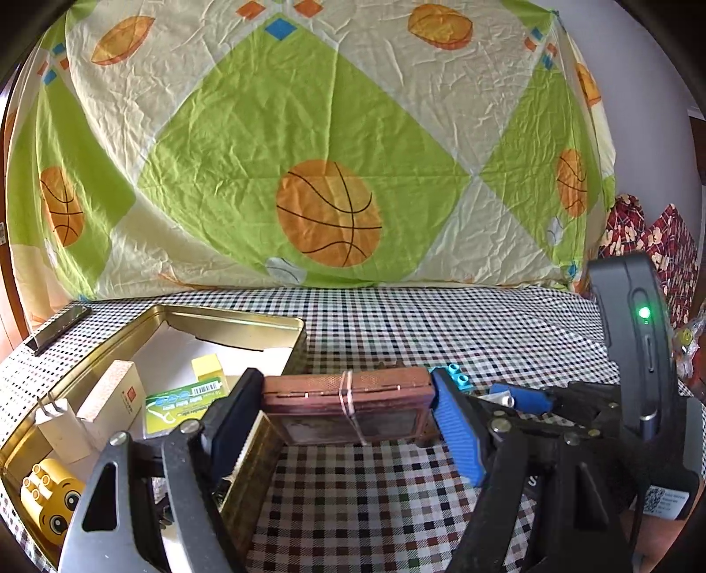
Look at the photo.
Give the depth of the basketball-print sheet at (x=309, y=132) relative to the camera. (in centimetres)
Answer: 31.6
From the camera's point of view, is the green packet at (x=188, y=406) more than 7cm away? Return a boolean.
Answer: true
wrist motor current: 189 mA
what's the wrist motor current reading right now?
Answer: the wrist motor current is 189 mA.
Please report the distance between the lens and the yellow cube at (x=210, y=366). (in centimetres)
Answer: 20.7
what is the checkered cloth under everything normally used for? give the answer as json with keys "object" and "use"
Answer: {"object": "checkered cloth", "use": "covering and protecting a table or other surface"}
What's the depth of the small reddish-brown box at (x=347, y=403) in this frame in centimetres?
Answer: 10.0
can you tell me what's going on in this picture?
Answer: a black gripper is holding a reddish-brown box over a checkered cloth, next to a gold tin of small items and in front of a hanging sheet with sports balls on it.
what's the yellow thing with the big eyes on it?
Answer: it's a yellow toy block with eyes printed on it.
